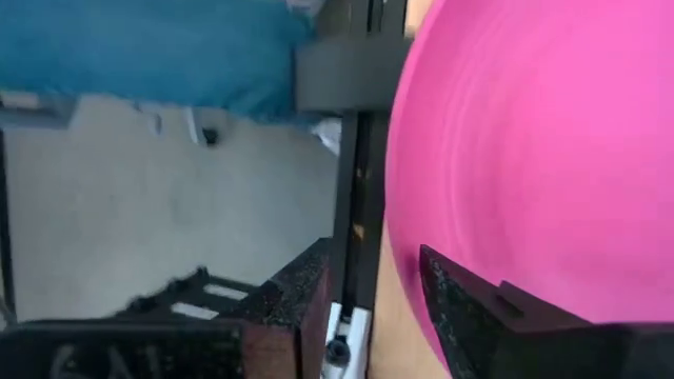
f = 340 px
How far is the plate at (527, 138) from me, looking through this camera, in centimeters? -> Its depth is about 11.2 centimeters.
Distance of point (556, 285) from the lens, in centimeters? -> Roughly 11.5 centimeters from the viewpoint.
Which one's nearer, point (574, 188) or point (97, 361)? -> That would be point (97, 361).
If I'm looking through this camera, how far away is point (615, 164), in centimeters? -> The depth is 10.7 centimeters.
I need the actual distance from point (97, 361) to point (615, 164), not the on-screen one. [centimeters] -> They're about 13.7 centimeters apart.
